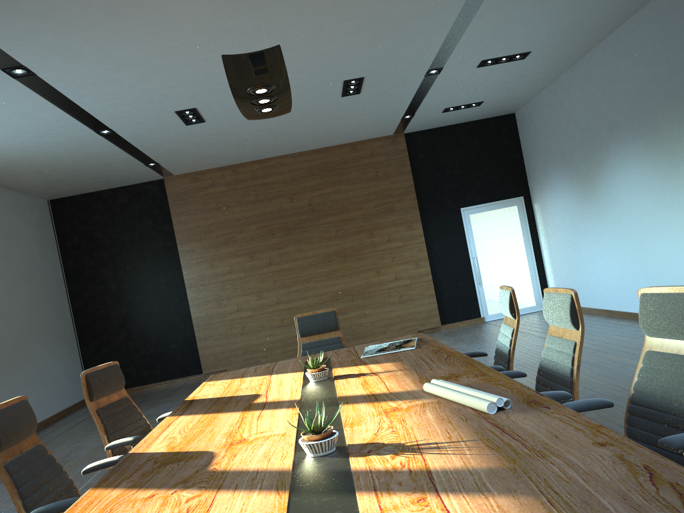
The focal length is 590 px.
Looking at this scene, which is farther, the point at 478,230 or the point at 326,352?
the point at 478,230

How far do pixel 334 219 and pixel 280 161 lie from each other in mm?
1434

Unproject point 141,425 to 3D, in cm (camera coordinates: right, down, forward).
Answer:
(-138, 97, 407)

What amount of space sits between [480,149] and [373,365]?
321 inches

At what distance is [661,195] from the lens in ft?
23.1

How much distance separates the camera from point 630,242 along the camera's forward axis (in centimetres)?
794

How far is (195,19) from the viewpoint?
4900mm

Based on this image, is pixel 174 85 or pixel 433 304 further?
pixel 433 304

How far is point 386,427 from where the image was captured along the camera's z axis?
7.53 ft

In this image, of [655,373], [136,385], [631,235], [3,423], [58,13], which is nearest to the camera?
[655,373]

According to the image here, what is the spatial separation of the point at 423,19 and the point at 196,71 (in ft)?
7.66

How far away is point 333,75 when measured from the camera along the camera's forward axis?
6.95 m

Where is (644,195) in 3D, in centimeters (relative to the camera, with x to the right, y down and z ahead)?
(378, -110, 739)

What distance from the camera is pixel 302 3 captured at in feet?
16.4

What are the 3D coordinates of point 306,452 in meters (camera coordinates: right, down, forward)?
(-0.13, 0.61, 2.12)

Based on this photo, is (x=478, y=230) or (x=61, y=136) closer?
(x=61, y=136)

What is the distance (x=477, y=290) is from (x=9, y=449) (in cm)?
921

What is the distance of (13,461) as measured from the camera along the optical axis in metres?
2.73

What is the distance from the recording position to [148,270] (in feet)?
35.2

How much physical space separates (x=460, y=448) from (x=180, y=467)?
1.10 meters

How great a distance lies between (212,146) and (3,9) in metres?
4.95

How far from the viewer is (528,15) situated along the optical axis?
6.27 meters

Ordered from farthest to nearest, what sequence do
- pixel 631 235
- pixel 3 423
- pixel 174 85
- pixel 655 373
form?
1. pixel 631 235
2. pixel 174 85
3. pixel 3 423
4. pixel 655 373
